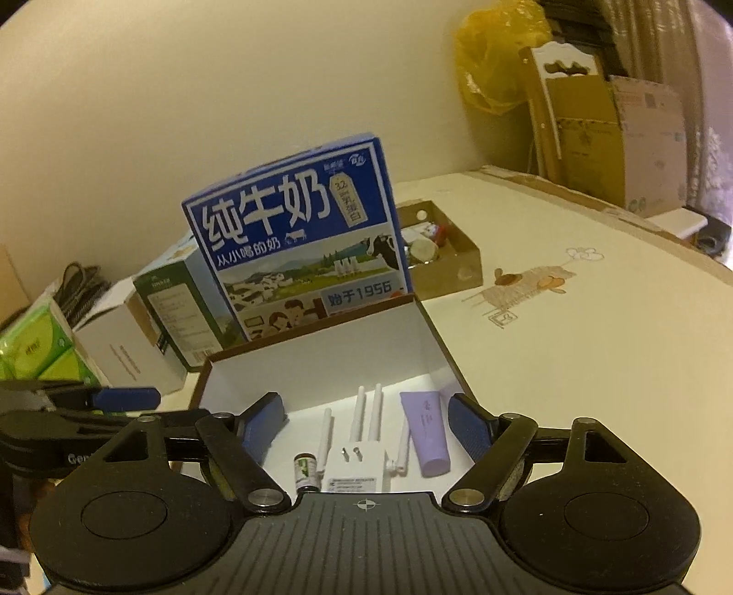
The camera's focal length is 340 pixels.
the small brown cardboard box at (622, 135) camera depth (centimeters) = 56.8
object width the purple tube at (423, 414) (centimeters) = 3.4
